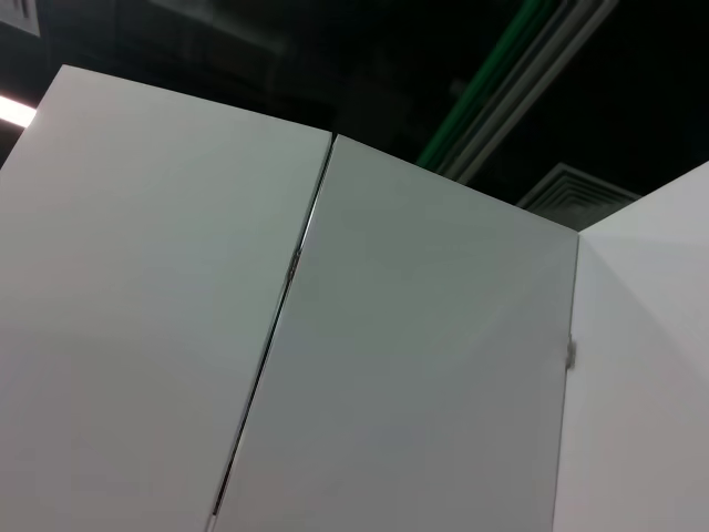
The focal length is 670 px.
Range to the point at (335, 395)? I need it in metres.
0.819
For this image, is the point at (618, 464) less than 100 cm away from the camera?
yep
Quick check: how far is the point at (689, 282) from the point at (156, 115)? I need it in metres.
0.711
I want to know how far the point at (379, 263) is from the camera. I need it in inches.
36.0
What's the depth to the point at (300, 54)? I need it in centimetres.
316.4
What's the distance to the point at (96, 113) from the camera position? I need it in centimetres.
89.2
